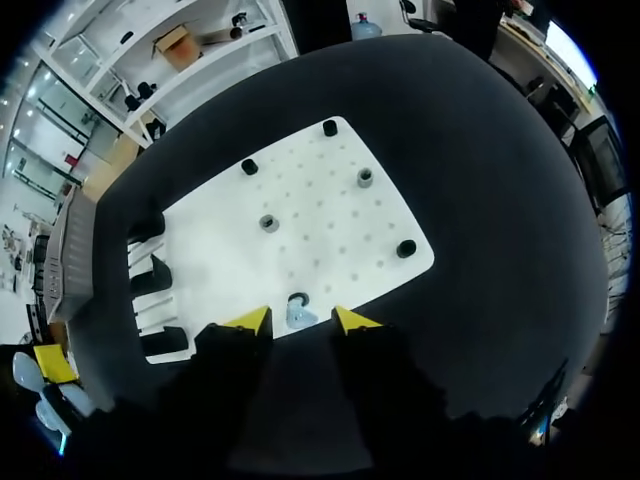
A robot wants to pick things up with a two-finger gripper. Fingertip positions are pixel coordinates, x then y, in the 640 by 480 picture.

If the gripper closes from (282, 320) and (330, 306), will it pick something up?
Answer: Yes

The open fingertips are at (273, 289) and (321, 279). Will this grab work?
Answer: No

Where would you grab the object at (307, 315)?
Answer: [[278, 315], [330, 300]]

